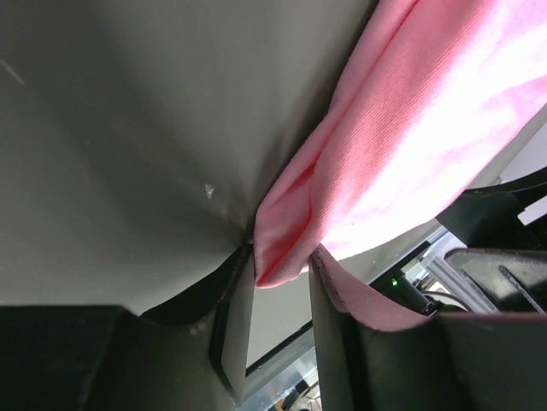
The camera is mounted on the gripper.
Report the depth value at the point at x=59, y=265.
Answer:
around 0.086 meters
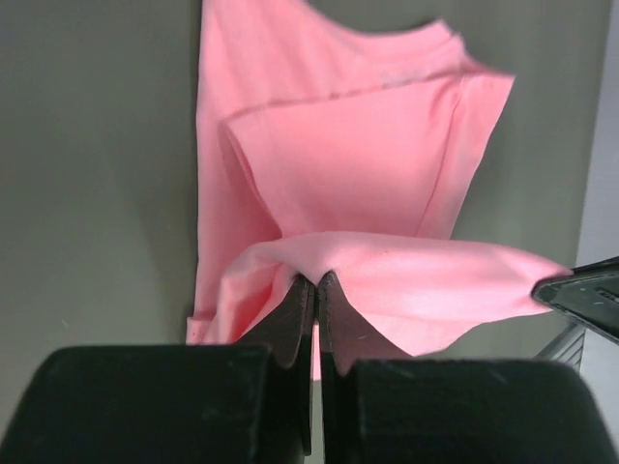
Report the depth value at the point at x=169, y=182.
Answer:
around 0.196 meters
